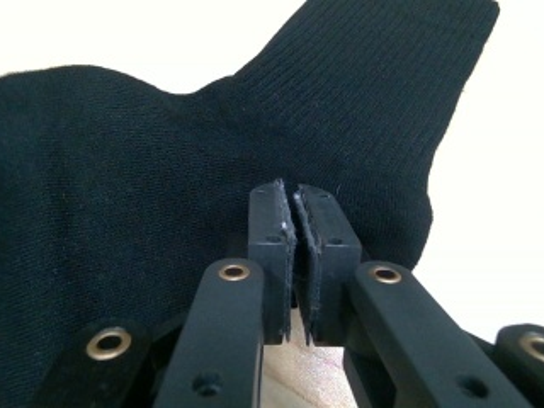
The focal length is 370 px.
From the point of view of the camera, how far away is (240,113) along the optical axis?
118mm

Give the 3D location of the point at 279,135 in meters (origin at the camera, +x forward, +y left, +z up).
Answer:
(0.115, -0.002, 0.021)

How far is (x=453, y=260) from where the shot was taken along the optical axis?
0.12 metres

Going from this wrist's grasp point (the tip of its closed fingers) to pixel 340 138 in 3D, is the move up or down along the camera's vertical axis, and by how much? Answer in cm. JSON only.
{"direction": "up", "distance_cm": 2.7}

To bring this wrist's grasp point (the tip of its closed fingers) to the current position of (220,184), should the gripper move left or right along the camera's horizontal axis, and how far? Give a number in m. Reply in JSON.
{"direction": "left", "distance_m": 0.019}

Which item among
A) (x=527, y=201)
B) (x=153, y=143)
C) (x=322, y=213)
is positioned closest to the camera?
(x=322, y=213)

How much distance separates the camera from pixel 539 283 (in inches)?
4.51

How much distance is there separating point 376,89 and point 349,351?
9.2 cm

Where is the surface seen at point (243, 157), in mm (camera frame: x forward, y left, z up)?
(108, 8, 14)

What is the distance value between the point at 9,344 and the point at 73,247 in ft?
0.09

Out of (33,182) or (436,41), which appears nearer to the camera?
(33,182)

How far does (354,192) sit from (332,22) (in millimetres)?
77

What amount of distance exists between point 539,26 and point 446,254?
0.13 m

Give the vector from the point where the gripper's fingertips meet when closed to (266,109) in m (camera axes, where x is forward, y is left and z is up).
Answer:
(0.006, 0.006, 0.037)

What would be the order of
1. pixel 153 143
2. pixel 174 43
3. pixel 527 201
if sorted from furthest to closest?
pixel 174 43 → pixel 527 201 → pixel 153 143

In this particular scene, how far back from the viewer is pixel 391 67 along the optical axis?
138 millimetres

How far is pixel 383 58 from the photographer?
13.9 cm

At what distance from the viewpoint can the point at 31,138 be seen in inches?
4.13

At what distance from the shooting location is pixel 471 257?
117 mm

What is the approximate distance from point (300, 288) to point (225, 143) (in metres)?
0.05

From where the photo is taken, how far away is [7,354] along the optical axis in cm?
8.3

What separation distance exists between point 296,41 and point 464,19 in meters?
0.08

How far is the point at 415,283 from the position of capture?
6.9cm

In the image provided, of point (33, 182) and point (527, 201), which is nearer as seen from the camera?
point (33, 182)

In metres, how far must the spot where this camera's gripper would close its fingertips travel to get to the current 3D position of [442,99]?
0.07

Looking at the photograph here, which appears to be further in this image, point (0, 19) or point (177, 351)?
point (0, 19)

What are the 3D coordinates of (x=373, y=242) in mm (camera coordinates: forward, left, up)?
(100, -27, -10)
